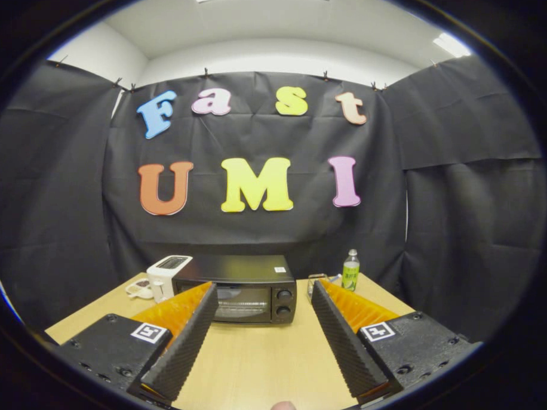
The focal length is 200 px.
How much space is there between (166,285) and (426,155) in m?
1.390

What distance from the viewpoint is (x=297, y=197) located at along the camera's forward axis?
3.144 feet

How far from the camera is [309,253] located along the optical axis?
940 mm

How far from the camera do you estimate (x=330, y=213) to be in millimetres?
952

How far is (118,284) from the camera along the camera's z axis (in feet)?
2.542

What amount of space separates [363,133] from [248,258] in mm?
1009

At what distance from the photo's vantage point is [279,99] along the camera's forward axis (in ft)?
3.327

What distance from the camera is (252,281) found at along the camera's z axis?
1.457ft

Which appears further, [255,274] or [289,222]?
[289,222]

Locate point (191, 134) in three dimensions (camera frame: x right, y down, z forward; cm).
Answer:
(-44.5, -45.1, 94.5)

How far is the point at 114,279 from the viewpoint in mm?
760

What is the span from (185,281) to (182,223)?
0.511 m

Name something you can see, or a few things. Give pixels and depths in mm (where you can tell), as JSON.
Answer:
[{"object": "light wooden bench", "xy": [260, 361]}, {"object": "toaster oven", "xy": [242, 289], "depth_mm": 442}]

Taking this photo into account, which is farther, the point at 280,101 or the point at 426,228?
the point at 280,101

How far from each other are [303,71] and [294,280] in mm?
1419

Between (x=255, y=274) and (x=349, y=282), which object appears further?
(x=349, y=282)

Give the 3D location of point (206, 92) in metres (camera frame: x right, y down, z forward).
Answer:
(-0.400, -0.808, 0.972)

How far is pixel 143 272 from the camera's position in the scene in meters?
0.859
